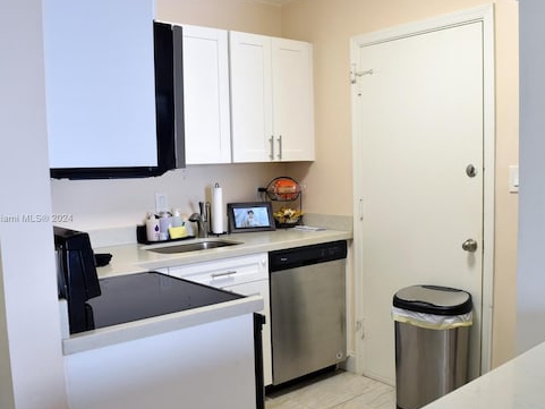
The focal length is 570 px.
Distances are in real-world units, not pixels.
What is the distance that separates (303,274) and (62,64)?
216 centimetres

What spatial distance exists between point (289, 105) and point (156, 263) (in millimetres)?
1495

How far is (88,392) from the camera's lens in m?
1.55

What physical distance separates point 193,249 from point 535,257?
221cm

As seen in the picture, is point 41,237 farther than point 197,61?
No

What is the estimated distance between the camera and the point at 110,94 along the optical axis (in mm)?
1635

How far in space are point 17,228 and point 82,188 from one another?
6.32 feet

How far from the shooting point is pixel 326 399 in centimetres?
328

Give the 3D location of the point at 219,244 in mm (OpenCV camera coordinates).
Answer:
(-326, 244, 3470)

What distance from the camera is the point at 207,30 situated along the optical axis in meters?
3.35

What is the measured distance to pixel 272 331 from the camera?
10.8 feet

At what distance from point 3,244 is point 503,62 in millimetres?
2432

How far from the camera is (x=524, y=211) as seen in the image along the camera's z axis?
1.54 meters

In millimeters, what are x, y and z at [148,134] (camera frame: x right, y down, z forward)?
(-371, -211, 1719)

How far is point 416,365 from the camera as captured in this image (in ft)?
9.72

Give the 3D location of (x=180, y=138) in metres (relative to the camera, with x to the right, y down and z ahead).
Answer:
(-0.29, -0.21, 1.81)

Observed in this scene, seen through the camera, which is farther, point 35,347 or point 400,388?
point 400,388

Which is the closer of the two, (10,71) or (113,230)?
(10,71)

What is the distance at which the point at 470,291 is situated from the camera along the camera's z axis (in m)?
3.02

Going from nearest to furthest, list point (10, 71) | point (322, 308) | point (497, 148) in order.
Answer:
point (10, 71)
point (497, 148)
point (322, 308)

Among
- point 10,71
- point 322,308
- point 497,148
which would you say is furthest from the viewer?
point 322,308

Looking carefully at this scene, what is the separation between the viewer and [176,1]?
3537 millimetres

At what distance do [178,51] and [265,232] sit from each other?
211 centimetres
